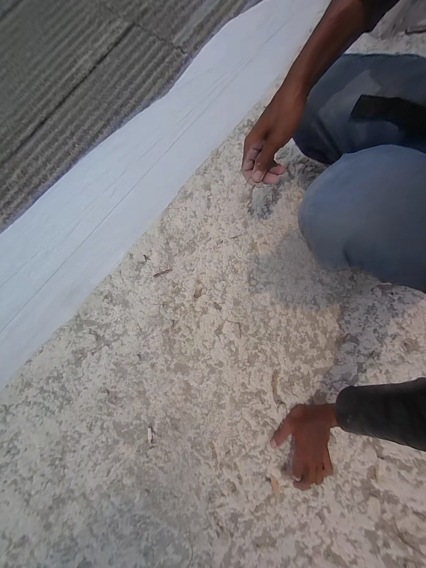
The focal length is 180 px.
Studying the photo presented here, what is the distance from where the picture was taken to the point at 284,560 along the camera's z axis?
40.3 cm

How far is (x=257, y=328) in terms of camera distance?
501 mm

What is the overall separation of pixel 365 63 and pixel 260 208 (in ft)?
1.02

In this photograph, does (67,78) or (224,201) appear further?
(67,78)

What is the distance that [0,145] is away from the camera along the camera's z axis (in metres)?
1.18

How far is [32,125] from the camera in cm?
120.3

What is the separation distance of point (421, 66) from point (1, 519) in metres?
1.20

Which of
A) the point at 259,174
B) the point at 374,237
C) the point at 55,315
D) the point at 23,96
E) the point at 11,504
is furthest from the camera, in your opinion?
the point at 23,96

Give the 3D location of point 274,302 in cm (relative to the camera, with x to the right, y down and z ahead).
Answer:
(17.2, 5.1, 51.8)

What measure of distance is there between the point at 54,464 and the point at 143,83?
79.07 inches

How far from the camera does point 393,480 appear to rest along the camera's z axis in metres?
0.43

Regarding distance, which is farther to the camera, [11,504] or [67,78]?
[67,78]

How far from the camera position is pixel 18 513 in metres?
0.42

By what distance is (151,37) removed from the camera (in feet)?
4.35

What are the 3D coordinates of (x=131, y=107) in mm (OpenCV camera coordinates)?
(-565, -1218, 1272)

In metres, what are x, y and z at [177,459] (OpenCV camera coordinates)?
(-0.087, 0.429, 0.451)

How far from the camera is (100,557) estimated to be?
1.361 feet

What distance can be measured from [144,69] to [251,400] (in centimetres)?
206.9

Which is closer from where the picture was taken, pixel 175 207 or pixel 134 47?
pixel 175 207

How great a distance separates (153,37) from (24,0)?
2.764ft

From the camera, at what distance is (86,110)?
1.23 m

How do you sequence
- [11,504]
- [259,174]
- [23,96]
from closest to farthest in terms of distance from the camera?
[259,174], [11,504], [23,96]

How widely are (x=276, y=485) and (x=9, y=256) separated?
131.1 centimetres
